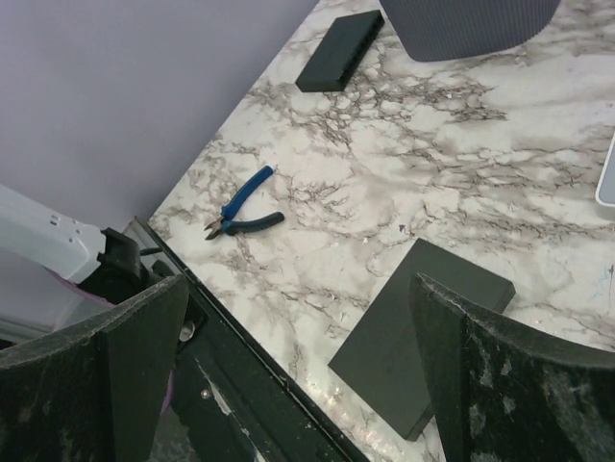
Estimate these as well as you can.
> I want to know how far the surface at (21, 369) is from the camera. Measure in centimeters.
About 6.6 centimeters.
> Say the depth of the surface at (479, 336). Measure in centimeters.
About 8.6 centimeters.
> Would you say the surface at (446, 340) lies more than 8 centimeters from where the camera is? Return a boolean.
True
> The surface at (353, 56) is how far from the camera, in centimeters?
About 61.4 centimeters.
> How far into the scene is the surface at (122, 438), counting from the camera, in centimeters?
About 9.9 centimeters.
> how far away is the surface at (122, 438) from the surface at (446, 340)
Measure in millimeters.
About 92 millimeters.
